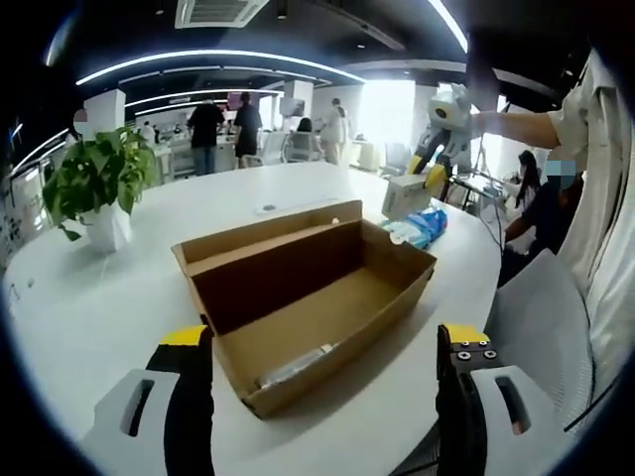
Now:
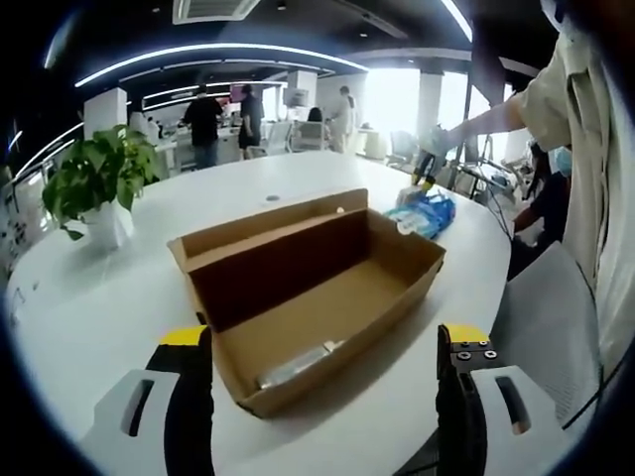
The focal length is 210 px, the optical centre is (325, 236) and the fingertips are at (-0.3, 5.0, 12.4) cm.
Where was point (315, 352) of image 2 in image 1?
[313, 354]
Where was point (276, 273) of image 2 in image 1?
[275, 279]
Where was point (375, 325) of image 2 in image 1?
[369, 327]
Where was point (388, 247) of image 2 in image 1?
[381, 256]
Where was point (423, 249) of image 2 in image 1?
[414, 258]
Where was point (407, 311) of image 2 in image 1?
[399, 317]
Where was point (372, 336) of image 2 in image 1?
[366, 340]
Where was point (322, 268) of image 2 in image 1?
[319, 275]
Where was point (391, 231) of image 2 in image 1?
[384, 241]
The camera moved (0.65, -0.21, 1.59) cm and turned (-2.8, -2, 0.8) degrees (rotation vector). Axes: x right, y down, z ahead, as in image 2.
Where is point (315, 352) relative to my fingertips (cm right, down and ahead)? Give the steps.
In image 1: (313, 354)
Lens distortion: too large to triangulate
Depth by eye: about 19.1 cm
Right of the camera: about -1.0 cm
Down from the camera: about 11.9 cm
Offset = (right, down, depth) - fingertips = (-1.0, 11.9, 19.1) - (-0.3, 5.0, 12.4) = (-0.7, 6.9, 6.7) cm
Would the fingertips close on that exact spot? no
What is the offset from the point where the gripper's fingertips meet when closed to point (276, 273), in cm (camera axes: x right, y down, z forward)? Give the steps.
In image 1: (275, 279)
Lens distortion: small
With the camera's turn undone = (275, 279) rotated by (2.8, 2, -0.8) degrees = (284, 269)
Shift in x = 284 - 276 = 8 px, too small to triangulate
Depth by eye: about 27.1 cm
Right of the camera: about -6.5 cm
Down from the camera: about 4.9 cm
Offset = (right, down, depth) - fingertips = (-6.5, 4.9, 27.1) - (-0.3, 5.0, 12.4) = (-6.2, -0.1, 14.7) cm
Would the fingertips close on that exact spot? no
